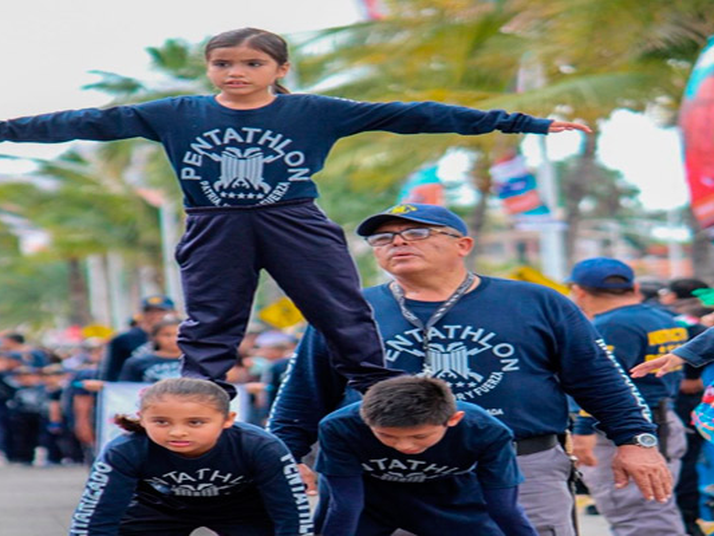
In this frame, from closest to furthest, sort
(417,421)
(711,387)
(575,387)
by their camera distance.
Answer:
1. (417,421)
2. (575,387)
3. (711,387)

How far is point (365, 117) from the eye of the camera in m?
8.97

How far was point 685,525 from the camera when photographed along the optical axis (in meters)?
17.5

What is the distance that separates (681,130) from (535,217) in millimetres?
9622

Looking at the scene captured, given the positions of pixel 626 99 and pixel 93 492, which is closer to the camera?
pixel 93 492

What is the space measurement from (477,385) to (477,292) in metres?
0.38

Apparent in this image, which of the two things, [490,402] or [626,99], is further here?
[626,99]

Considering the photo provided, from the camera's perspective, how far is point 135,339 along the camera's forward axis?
73.2ft

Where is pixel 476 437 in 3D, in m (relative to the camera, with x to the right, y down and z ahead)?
(0.37, 0.53, 8.32)

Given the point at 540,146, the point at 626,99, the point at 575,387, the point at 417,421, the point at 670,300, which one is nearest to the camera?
the point at 417,421

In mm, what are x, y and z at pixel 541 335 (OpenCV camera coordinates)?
(646, 236, 9369)

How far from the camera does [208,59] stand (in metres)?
8.77

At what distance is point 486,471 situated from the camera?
8363mm

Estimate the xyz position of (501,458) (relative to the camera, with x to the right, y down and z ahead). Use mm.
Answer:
(451, 595, 8364)

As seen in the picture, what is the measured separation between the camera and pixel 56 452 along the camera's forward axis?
1481 inches

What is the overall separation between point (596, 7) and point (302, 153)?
1996 cm

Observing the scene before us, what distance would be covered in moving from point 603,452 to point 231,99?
623 cm

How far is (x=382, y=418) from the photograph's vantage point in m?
8.05

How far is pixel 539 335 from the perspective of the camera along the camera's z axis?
9341 mm

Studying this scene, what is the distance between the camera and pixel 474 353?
9189 millimetres

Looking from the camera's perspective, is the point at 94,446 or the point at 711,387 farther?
the point at 94,446

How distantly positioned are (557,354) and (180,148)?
159 cm

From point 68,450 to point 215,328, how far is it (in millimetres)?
27063
